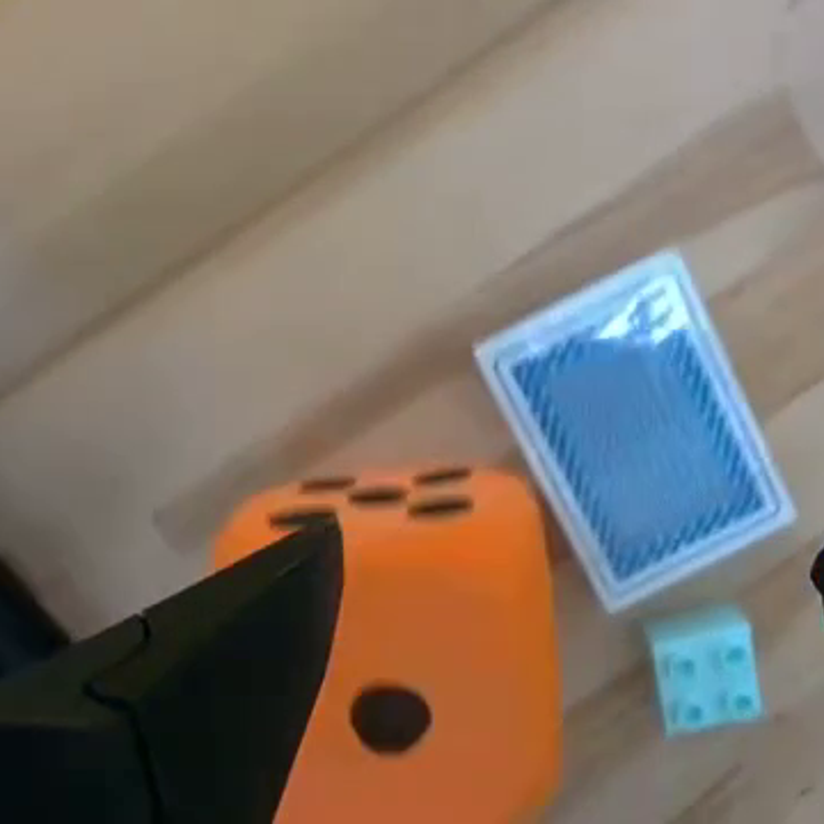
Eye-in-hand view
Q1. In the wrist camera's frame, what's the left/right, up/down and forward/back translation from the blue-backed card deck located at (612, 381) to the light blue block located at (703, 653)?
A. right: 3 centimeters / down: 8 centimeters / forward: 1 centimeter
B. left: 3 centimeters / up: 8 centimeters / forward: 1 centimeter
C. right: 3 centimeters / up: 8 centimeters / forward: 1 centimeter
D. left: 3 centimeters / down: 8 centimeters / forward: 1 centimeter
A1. A

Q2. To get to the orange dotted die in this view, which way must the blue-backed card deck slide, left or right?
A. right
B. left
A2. B

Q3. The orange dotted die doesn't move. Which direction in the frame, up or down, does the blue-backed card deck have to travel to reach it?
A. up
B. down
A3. B

